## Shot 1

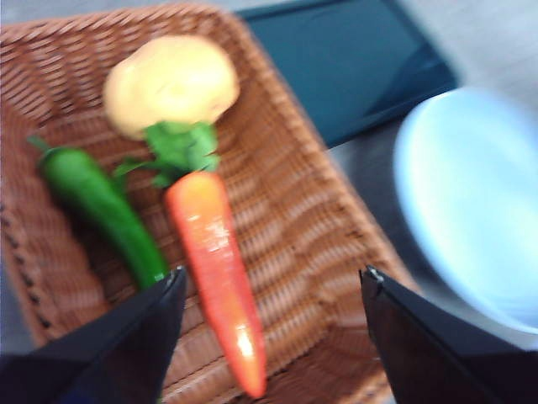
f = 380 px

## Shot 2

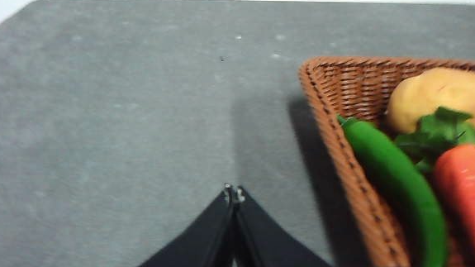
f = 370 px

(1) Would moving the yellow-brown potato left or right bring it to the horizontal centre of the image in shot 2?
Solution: left
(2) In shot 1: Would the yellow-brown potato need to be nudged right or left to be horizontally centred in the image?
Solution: right
